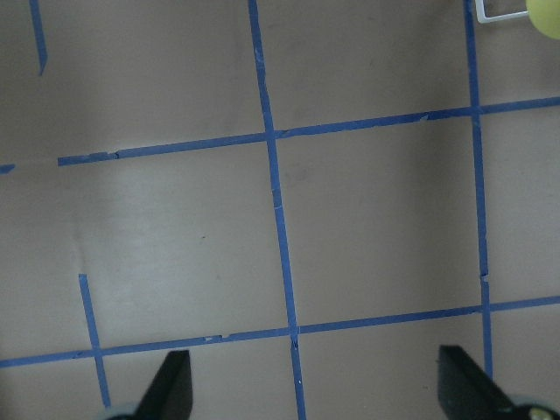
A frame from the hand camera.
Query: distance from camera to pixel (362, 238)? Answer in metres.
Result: Approx. 0.485 m.
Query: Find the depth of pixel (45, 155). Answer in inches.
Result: Approx. 18.4 in.
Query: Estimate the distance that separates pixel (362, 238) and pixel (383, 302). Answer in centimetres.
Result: Approx. 8.5 cm.
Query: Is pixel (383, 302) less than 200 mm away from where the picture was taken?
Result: No.
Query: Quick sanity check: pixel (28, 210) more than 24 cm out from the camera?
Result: Yes.
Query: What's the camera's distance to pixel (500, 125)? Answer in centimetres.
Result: Approx. 46.7 cm.
